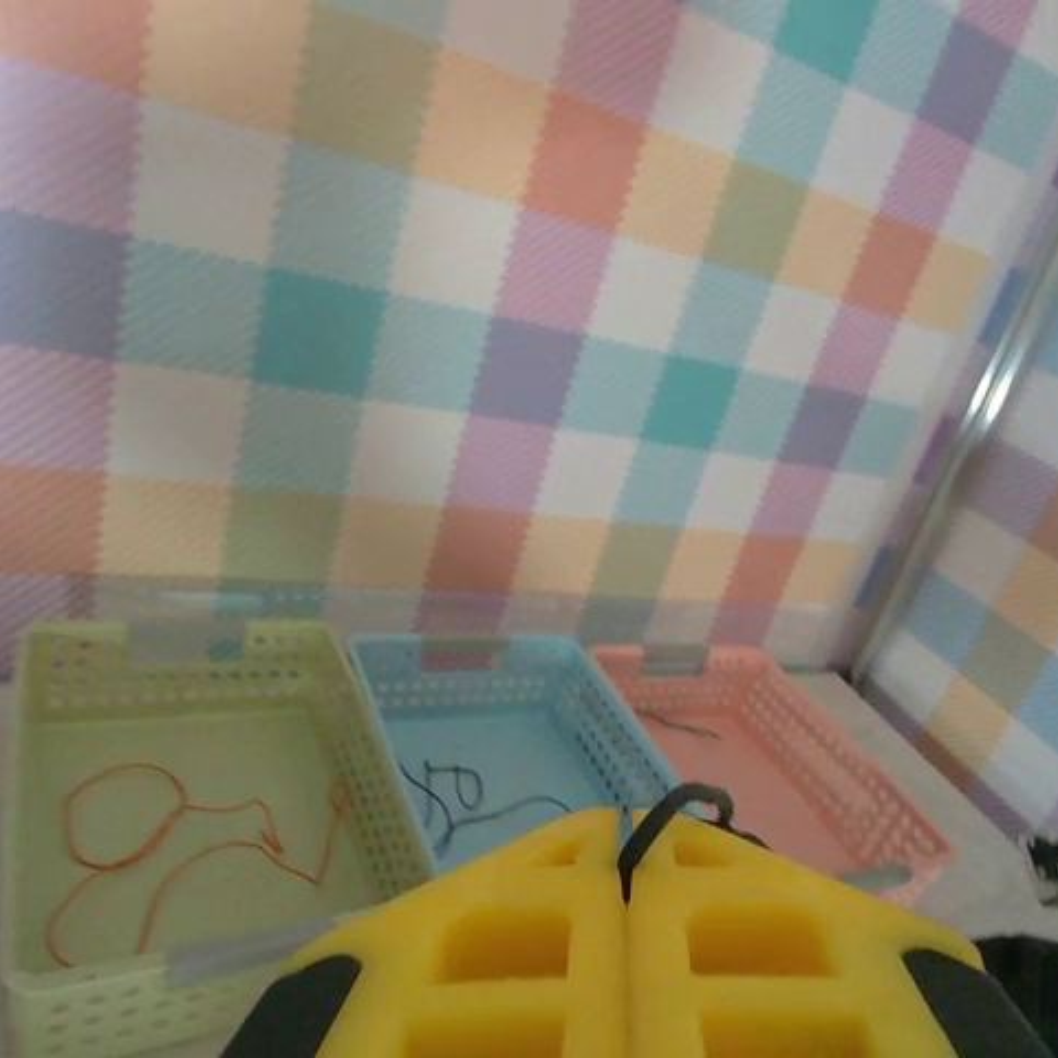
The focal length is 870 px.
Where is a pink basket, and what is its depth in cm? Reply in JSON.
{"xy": [724, 710], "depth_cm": 90.2}
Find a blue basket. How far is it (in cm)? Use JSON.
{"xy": [512, 732], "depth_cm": 76.8}
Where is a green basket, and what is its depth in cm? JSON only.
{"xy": [247, 706], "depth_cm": 68.4}
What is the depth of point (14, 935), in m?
0.394
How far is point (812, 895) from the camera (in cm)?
7.0
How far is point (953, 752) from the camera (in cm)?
102.5
